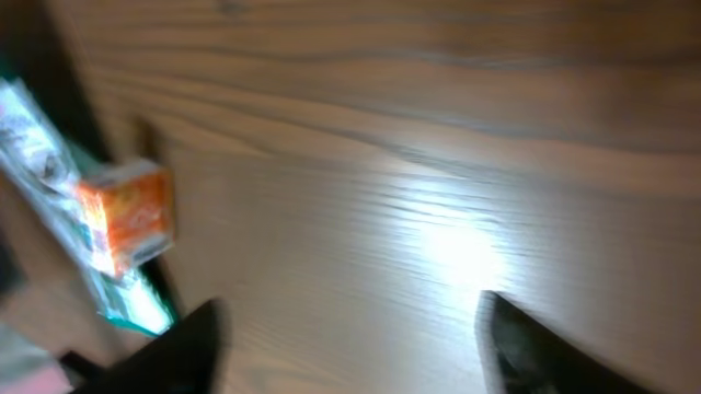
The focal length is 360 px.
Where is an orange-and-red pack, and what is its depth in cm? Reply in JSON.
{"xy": [125, 197], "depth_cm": 23.5}
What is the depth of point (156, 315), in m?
0.332
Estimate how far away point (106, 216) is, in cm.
22.8
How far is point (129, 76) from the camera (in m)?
0.238
